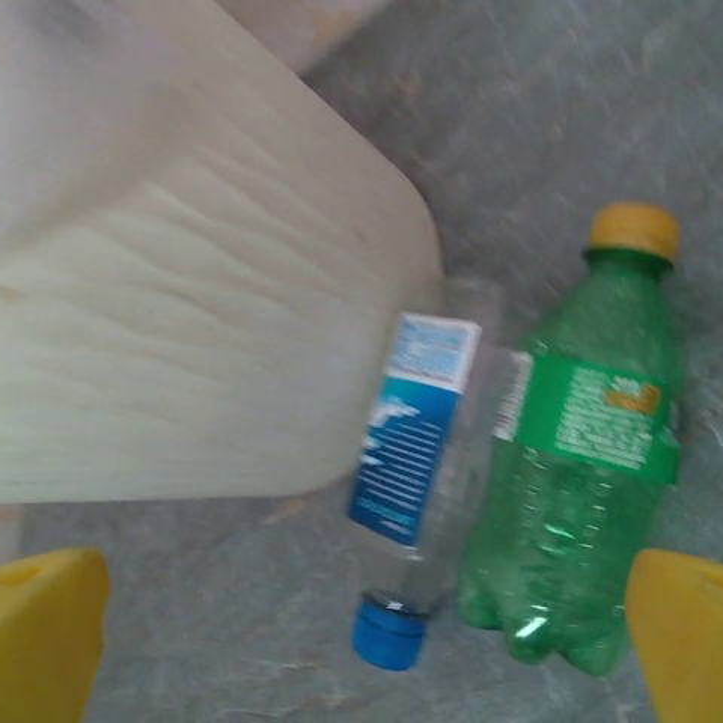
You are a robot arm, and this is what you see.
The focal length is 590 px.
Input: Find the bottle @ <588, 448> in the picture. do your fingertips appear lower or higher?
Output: lower
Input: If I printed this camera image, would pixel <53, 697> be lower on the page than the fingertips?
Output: yes
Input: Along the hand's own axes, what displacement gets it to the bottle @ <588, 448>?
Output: right 2.7 inches, down 1.3 inches and forward 3.3 inches
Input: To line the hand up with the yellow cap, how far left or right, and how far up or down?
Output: right 3.8 inches and up 0.9 inches
